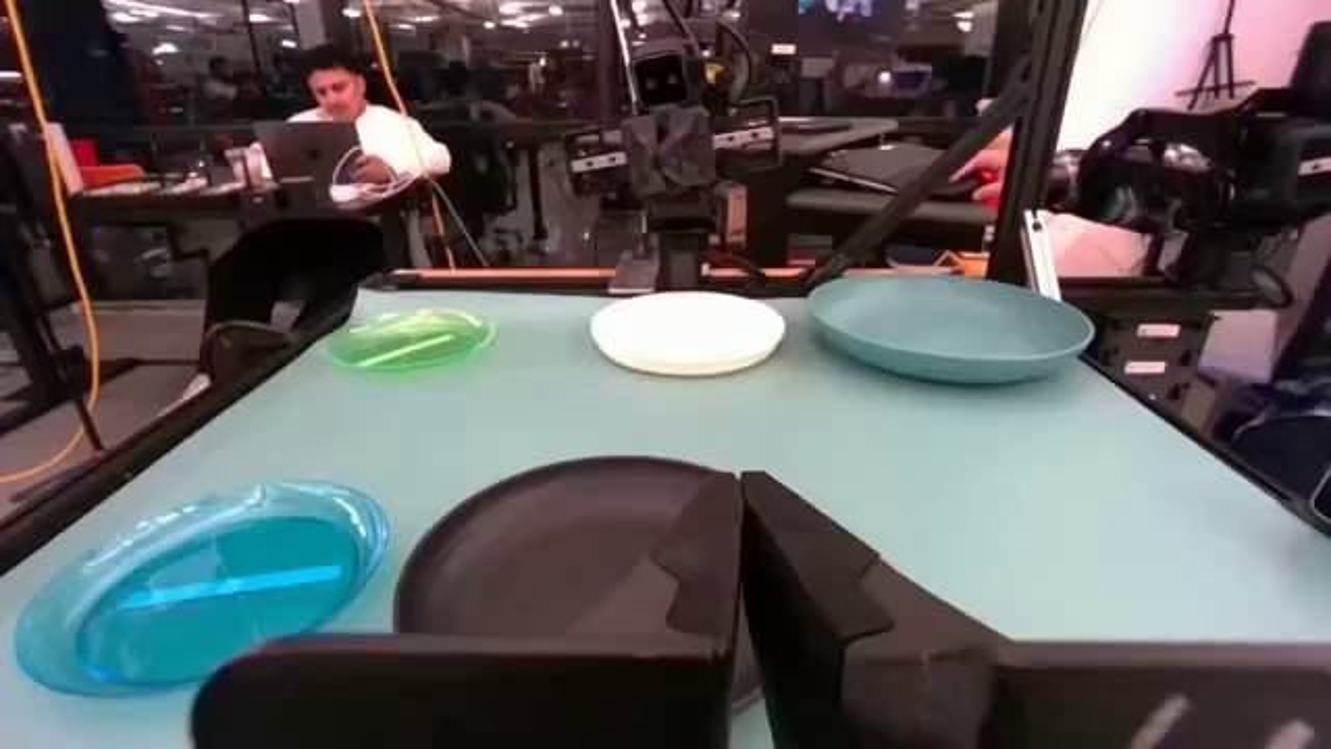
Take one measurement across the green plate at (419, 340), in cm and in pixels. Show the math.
Real size ≈ 15.8 cm
Opposite edges: (329, 340), (489, 340)
Size in pixels = 489 − 329 = 160 px
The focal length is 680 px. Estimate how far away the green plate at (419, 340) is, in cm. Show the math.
Distance from the camera = focal length × real size ÷ size in pixels = 680 × 15.8 ÷ 160 = 67.2 cm
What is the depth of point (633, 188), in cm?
58.8
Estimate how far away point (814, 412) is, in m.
0.529
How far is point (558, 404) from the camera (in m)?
0.544
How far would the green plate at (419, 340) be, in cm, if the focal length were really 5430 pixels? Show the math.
Distance from the camera = focal length × real size ÷ size in pixels = 5430 × 15.8 ÷ 160 = 536.2 cm
